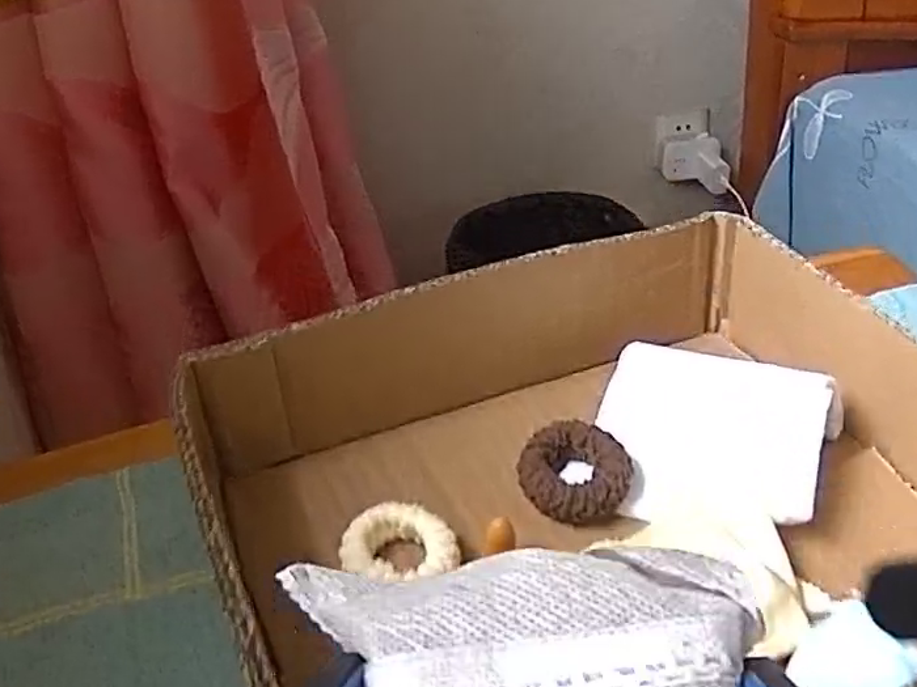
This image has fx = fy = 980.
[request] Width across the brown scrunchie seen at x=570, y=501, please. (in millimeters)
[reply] It's about 43 mm across.
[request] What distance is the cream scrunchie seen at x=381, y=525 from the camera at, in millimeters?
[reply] I'd say 345 mm.
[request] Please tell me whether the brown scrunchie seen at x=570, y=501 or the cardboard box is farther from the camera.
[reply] The cardboard box is deeper.
